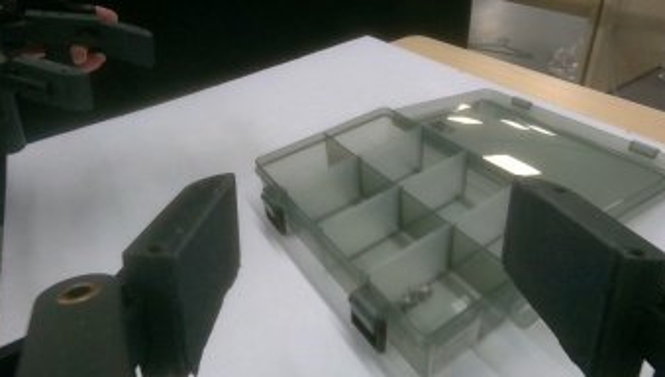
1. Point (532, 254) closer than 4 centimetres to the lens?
No.
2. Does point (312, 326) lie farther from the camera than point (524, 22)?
No.
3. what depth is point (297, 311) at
26.6 centimetres.
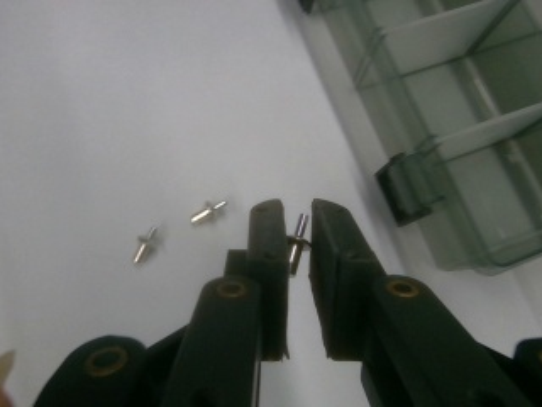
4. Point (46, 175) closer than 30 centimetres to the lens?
Yes.
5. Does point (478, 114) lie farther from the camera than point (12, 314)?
Yes.
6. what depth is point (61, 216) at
16.4 centimetres.
